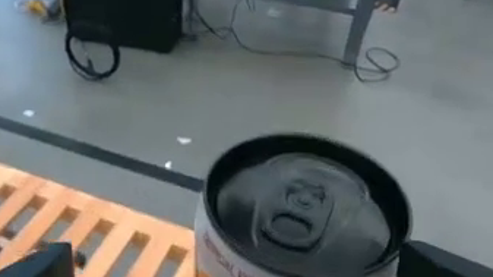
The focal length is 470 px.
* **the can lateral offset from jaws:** 1.7 cm to the right.
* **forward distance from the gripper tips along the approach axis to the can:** 1.6 cm.
